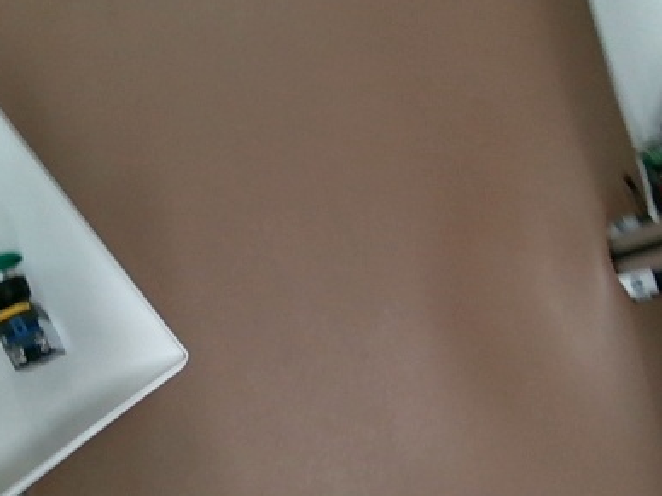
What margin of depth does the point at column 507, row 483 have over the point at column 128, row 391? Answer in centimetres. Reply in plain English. Close to 11.0 cm.
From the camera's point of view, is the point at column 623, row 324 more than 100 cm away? No.
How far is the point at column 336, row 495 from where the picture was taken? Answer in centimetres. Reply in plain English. Roughly 55.5 cm.
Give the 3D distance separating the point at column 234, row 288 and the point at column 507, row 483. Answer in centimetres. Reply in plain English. Looks like 30.0 cm.
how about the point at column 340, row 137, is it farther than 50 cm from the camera Yes.
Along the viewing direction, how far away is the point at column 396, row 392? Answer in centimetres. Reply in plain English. Depth: 57.8 cm.
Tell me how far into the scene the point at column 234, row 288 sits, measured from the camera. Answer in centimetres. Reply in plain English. About 57.3 cm.
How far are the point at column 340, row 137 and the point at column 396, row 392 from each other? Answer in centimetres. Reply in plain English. roughly 23.6 cm
